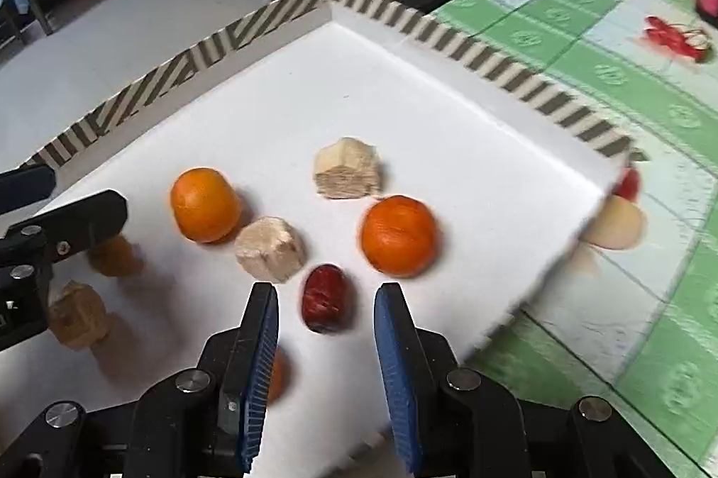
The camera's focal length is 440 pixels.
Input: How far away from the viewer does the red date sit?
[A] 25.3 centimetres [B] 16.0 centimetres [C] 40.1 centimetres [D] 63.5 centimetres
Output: [B] 16.0 centimetres
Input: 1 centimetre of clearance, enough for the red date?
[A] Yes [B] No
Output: [B] No
